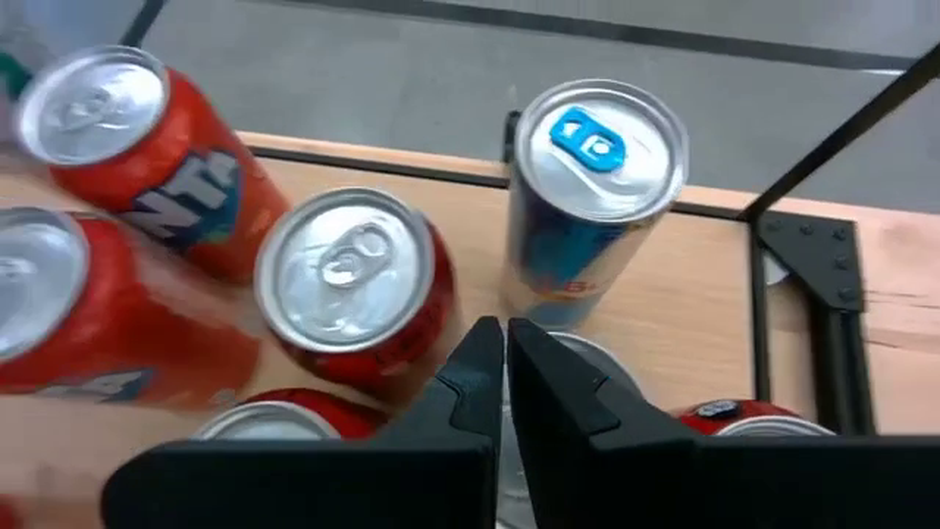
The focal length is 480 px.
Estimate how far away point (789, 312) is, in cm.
29.8
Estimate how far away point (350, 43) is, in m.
1.457
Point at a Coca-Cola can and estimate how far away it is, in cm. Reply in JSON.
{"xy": [354, 271], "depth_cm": 14.4}
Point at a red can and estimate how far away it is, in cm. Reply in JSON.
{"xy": [122, 328], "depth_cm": 15.9}
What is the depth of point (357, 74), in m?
1.411
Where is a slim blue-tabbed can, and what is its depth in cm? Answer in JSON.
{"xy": [602, 138], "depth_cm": 14.5}
